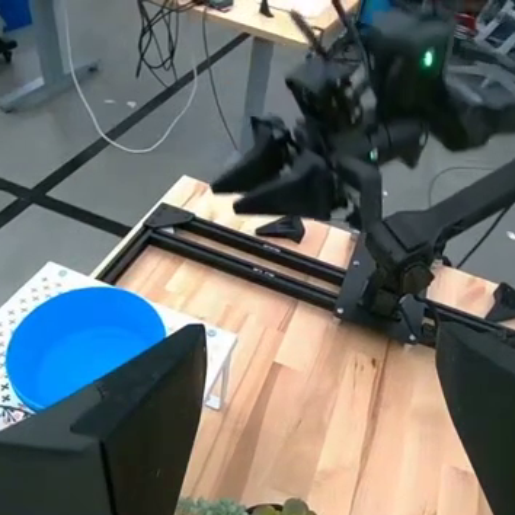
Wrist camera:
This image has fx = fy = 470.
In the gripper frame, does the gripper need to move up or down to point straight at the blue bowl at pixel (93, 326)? down
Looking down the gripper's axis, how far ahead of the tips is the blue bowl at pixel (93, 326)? 29.0 cm
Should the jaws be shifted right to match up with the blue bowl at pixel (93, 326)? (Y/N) N
